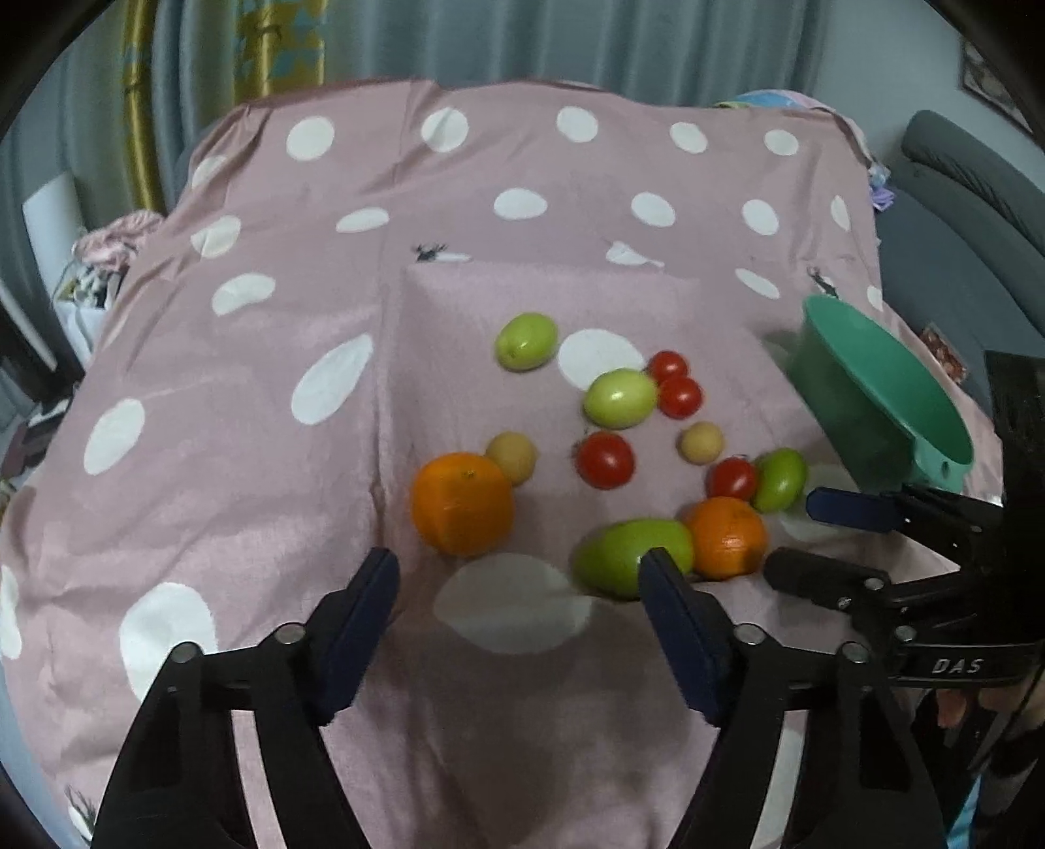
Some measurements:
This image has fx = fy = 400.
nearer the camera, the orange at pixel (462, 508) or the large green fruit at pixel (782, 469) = the orange
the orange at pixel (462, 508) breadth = 4.4 cm
